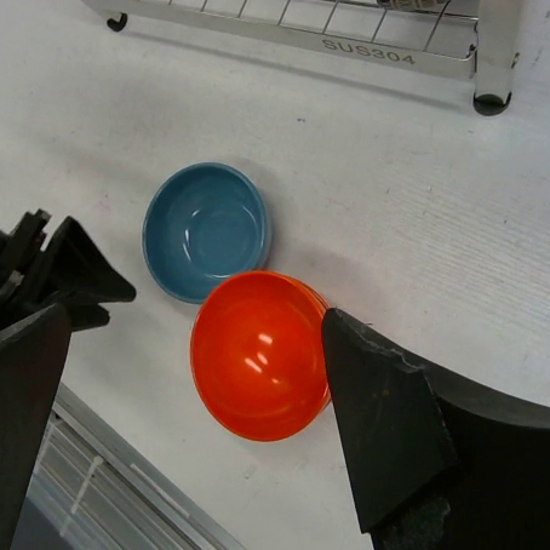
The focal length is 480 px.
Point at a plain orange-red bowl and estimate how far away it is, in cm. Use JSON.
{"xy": [256, 341], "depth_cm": 34.3}
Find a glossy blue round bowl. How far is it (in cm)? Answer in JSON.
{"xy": [207, 225], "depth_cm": 43.0}
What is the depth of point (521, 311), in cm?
31.3
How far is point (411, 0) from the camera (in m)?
0.281
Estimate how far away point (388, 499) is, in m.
0.096
